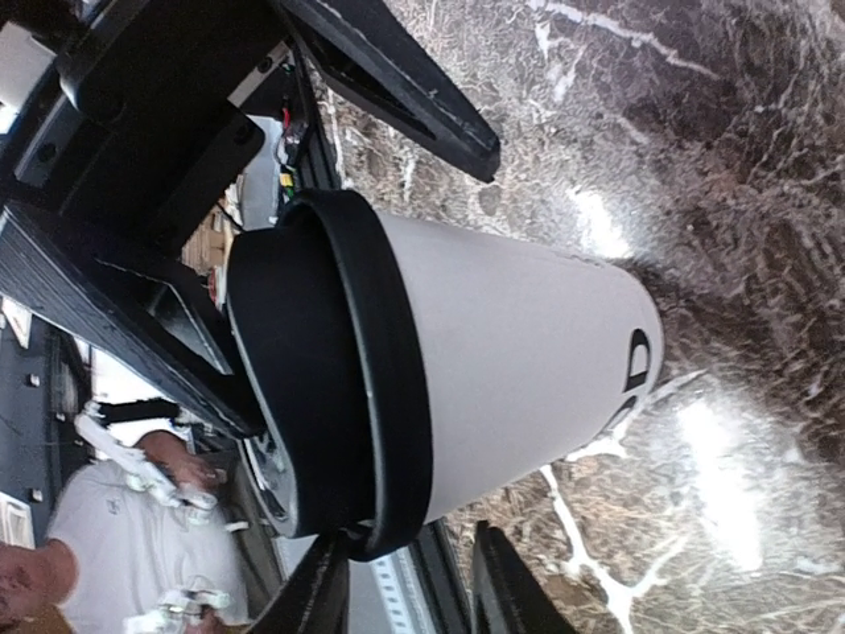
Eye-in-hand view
<question>In the wrist camera's image, what's the vertical gap between the black lid near x=303, y=385 and the gripper's pointing direction (meters)?</question>
<answer>up by 0.049 meters</answer>
<question>Give the lateral move that would center the gripper on the black lid near x=303, y=385. [meters]</question>
<answer>left by 0.017 meters</answer>
<question>Tell me how far into the scene the black lid near x=303, y=385 sits, measured from the camera. [meters]</question>
<answer>0.067 meters</answer>
